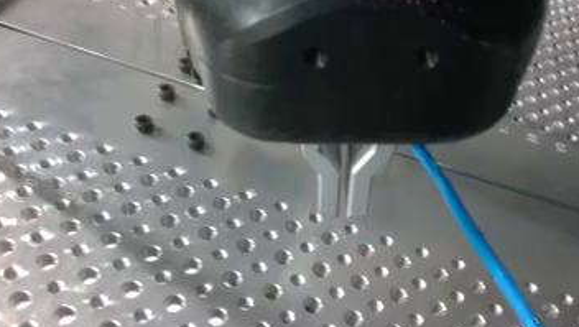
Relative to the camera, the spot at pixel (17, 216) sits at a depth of 241 millimeters.
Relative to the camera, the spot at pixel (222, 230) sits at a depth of 255 millimeters.
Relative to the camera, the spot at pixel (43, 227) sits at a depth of 240 millimeters.
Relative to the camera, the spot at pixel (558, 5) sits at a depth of 489 millimeters.
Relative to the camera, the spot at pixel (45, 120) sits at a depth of 283 millimeters.
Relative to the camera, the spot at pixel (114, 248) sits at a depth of 238 millimeters.
